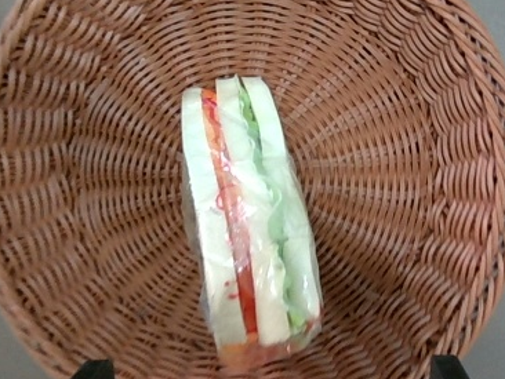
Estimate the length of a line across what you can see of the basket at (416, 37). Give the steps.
Physical span: about 29.2 cm
Opposite edges: (9, 15), (480, 328)
Span in the image = sqrt((480 - 9)^2 + (328 - 15)^2) = 566 px
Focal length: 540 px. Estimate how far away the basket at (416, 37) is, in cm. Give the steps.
Distance = focal length * physical span / span in the image = 540 * 29.2 / 566 = 27.9 cm
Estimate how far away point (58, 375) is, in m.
0.289
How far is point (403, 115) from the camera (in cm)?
31.3
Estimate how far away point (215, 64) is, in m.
0.308
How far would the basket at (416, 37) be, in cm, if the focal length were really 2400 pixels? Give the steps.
Distance = focal length * physical span / span in the image = 2400 * 29.2 / 566 = 123.8 cm
